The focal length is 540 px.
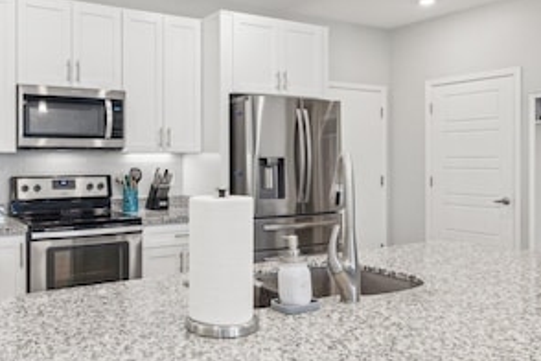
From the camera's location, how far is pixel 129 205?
3.74 metres

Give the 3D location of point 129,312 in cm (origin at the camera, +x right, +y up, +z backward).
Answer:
(-33, -30, -120)

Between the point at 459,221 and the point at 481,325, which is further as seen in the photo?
the point at 459,221

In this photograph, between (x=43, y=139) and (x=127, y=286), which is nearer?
(x=127, y=286)

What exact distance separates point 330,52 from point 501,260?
3.58 m

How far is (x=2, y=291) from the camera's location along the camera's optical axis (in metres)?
2.84

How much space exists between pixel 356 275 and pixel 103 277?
2.15m

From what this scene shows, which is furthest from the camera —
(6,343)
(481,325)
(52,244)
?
(52,244)

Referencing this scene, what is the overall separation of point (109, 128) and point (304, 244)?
169cm

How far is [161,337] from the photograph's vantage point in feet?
3.40

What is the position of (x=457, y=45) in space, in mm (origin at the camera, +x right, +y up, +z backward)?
(1626, 1217, -5149)

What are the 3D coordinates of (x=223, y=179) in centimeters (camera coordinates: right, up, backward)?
(-37, 1, -396)

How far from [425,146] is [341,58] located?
1156mm

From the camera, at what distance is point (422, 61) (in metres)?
5.43

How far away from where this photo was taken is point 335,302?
1.37m

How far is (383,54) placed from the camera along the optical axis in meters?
5.69

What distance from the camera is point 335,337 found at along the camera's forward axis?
3.59ft

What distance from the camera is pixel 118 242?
126 inches

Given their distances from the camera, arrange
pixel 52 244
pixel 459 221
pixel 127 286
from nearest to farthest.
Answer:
pixel 127 286 < pixel 52 244 < pixel 459 221

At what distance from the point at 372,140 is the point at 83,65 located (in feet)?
10.1

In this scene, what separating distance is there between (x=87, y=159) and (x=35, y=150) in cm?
51

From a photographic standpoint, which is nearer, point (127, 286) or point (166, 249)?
point (127, 286)

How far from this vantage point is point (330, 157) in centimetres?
435
